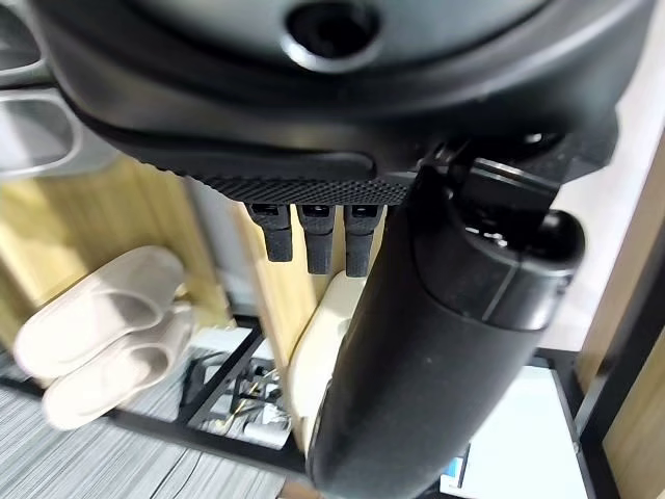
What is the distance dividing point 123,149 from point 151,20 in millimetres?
27

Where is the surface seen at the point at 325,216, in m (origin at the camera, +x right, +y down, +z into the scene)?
(-0.010, -0.020, 0.139)

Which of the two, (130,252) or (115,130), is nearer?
(115,130)

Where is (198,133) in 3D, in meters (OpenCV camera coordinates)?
(-0.026, -0.022, 0.054)

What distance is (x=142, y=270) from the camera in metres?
0.518

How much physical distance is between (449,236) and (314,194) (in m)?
0.044

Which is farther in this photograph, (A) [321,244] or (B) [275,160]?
(A) [321,244]

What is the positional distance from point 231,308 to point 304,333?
0.369 meters

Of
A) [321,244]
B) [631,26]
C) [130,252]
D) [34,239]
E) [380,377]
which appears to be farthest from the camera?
[130,252]

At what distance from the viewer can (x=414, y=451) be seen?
75 mm

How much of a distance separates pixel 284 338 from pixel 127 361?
12.91 inches

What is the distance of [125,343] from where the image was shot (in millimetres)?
497

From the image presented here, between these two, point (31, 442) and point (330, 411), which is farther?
point (31, 442)

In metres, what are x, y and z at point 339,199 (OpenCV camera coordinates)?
(-0.002, -0.017, 0.087)

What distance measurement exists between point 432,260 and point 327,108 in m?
0.030

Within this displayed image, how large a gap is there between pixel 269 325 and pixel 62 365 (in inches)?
12.88

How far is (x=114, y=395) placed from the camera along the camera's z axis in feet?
1.593

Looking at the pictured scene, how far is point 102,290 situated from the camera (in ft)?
1.524

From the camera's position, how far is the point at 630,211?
1.391 ft

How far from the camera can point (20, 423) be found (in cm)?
59.3

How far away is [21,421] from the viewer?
0.594 meters

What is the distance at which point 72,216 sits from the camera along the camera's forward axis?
0.456 metres

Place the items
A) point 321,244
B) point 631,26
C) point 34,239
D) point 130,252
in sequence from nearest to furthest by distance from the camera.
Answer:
point 631,26
point 321,244
point 34,239
point 130,252
